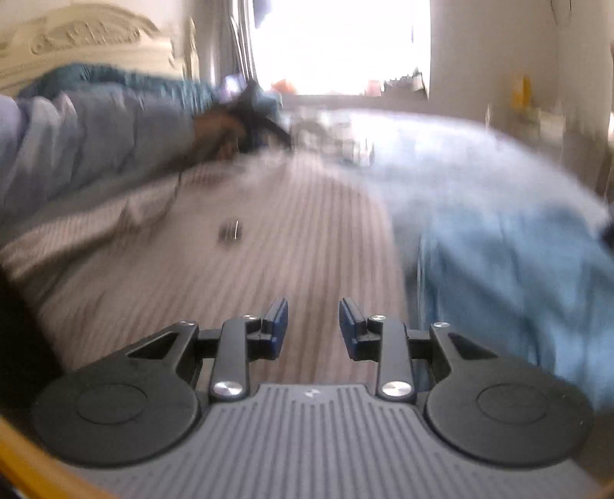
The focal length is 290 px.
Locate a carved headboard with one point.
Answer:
(84, 38)

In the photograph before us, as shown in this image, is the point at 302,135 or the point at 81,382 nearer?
the point at 81,382

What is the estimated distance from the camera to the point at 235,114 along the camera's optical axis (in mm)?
392

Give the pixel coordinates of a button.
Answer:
(230, 232)

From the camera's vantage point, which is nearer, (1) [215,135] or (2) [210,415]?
(2) [210,415]

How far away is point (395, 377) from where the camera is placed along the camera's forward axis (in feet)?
0.218

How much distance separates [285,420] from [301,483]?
0.052 ft

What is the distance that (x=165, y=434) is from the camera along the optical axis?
0.043m

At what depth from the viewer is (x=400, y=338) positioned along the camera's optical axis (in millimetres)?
86

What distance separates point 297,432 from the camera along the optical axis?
4.9 cm

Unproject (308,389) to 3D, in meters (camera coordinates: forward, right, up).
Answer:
(0.062, -0.001, -0.030)

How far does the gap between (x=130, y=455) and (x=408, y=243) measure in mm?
331

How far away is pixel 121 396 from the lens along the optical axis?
5.0 cm

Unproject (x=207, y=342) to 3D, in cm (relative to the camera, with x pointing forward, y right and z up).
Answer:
(9.0, -3.6, -2.8)

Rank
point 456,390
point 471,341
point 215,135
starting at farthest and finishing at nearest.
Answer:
point 215,135 → point 471,341 → point 456,390

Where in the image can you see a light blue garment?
[517,276]

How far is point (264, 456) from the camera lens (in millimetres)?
42

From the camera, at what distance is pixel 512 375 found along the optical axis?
0.057 m
